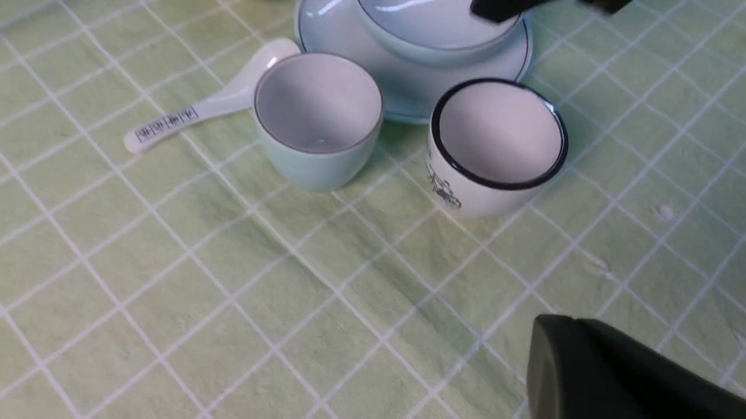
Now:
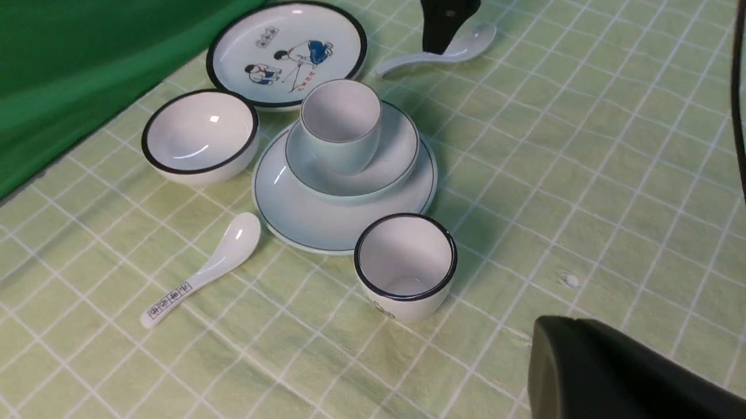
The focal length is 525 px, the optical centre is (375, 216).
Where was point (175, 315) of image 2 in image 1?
[170, 144]
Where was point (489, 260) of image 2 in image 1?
[572, 168]
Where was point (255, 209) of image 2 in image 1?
[296, 40]
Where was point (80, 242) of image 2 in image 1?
[60, 29]
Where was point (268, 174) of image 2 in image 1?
[316, 2]
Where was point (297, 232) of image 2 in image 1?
hidden
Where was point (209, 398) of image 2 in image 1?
[201, 254]
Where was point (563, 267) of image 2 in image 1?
[658, 195]
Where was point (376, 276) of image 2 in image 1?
[454, 150]
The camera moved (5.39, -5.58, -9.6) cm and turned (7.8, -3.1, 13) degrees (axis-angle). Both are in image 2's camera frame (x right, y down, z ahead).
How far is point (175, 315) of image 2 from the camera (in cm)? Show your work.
Same point in image 1: (170, 144)
Lens distortion: small
With the camera's turn undone = (170, 144) rotated by (-7.8, 3.1, -13) degrees = (200, 260)
Disparity in y = 260 - 315 = -55 px
Pixels from centre = 260 - 216 = 44 px
Depth = (focal length * move down - pixels from centre * move ahead) / disparity = (525 * (-5.58) - 44 * (-9.6)) / (-55) = (-2929.5 - (-422.4)) / (-55) = -2507.1 / (-55) = 45.6 cm
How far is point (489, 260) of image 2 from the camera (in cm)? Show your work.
Same point in image 1: (572, 168)
Lens distortion: small
With the camera's turn undone = (572, 168) rotated by (-7.8, 3.1, -13) degrees = (595, 192)
Disparity in x = 595 - 489 = 106 px
Pixels from centre = 595 - 375 = 220 px
Depth = (focal length * move right - pixels from centre * move ahead) / disparity = (525 * 5.39 - 220 * (-9.6)) / 106 = (2829.75 - (-2112)) / 106 = 4941.75 / 106 = 46.6 cm
